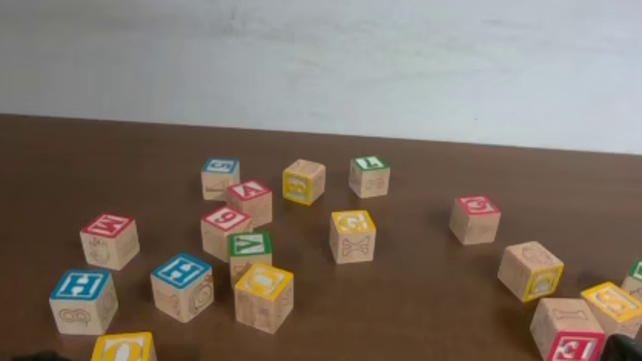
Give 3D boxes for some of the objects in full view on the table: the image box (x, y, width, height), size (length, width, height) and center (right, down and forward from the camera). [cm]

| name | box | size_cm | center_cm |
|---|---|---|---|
| wooden alphabet block | [235, 264, 58, 69] | [3.2, 2.9, 3.1] | [-3.7, 8.1, 33.5] |

